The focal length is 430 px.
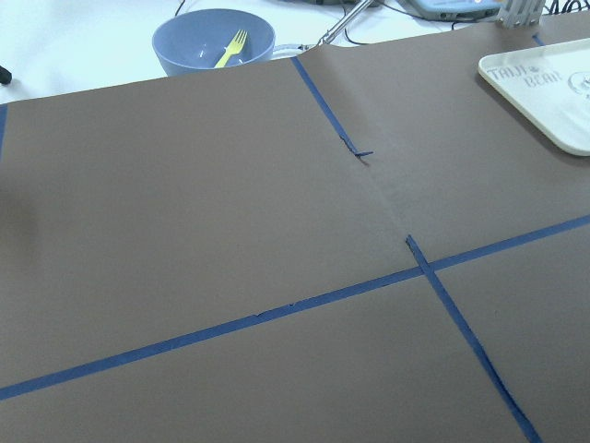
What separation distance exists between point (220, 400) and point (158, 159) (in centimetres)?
29.1

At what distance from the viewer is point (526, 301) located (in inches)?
15.38

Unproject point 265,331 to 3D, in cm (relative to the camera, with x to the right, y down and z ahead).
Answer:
(-2.6, 9.2, 36.7)

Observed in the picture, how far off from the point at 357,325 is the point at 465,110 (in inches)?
14.14

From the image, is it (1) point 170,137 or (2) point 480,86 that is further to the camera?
(2) point 480,86

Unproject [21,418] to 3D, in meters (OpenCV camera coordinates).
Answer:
(-0.205, 0.145, 0.318)

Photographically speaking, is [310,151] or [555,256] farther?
[310,151]

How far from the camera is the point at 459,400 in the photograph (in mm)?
333

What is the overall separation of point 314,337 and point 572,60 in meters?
0.61

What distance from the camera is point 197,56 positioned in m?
0.75

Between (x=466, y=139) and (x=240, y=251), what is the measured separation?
32.0 centimetres

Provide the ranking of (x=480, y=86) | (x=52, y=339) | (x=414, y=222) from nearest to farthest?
1. (x=52, y=339)
2. (x=414, y=222)
3. (x=480, y=86)

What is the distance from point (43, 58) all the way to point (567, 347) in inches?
37.40

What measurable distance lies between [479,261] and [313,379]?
0.662 feet

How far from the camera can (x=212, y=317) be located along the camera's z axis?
1.229ft

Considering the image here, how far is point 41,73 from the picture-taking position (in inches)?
31.02

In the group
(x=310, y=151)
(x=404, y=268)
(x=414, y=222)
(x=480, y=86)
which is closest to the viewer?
(x=404, y=268)

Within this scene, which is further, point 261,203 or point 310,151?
point 310,151

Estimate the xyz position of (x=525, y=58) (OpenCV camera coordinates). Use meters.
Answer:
(0.352, -0.252, 0.652)

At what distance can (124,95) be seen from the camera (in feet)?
1.90

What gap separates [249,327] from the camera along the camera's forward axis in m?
0.37

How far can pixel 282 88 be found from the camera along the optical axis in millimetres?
599

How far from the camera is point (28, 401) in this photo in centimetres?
32.6
